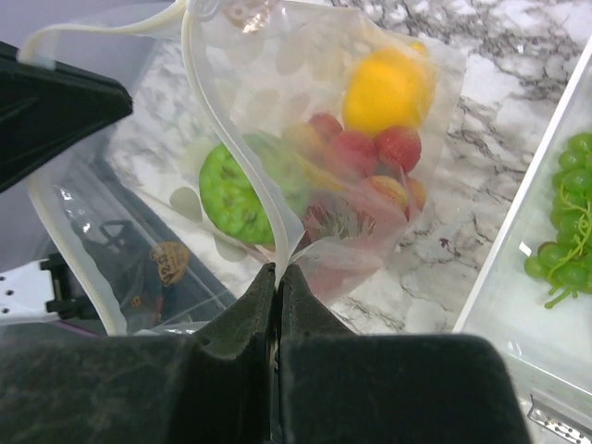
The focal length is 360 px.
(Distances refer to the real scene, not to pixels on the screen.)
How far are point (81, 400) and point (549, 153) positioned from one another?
38.9 centimetres

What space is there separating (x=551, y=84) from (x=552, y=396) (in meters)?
0.27

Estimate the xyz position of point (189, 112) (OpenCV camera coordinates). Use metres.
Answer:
(-0.160, -0.164, 0.527)

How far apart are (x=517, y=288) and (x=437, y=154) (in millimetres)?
148

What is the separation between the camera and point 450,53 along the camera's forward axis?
367 millimetres

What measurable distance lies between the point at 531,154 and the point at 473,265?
11.6cm

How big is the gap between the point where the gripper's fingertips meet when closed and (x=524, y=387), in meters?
0.24

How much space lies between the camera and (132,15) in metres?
0.56

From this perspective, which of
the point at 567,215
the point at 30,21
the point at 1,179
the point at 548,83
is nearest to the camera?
the point at 1,179

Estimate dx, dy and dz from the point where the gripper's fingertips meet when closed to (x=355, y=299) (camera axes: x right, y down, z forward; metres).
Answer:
(0.068, 0.062, 0.246)

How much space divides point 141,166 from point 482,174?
478 mm

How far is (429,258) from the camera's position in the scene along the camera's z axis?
364 millimetres

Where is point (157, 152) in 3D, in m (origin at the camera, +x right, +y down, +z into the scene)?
(-0.216, -0.111, 0.553)

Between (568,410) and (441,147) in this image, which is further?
(441,147)

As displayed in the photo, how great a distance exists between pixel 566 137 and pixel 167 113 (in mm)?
501

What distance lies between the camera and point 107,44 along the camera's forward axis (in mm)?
564

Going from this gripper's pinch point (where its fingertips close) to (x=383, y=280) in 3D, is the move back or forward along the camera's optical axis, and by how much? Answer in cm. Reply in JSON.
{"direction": "forward", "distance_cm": 23.4}

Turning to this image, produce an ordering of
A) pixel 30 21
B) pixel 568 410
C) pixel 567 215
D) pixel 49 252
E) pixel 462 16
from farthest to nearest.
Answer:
pixel 49 252 > pixel 30 21 > pixel 462 16 > pixel 567 215 > pixel 568 410

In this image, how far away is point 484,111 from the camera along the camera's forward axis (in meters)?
0.35

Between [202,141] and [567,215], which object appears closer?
[567,215]

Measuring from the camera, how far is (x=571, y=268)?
277mm

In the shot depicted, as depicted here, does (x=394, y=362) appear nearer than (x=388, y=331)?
Yes

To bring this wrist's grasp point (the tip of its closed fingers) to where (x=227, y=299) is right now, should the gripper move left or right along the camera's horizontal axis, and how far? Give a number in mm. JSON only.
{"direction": "left", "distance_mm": 89}

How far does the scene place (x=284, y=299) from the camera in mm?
103

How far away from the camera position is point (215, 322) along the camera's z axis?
87mm

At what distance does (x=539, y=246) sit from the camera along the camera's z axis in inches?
12.13

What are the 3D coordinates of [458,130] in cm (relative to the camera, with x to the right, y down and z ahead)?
(15.9, -9.4, 36.0)
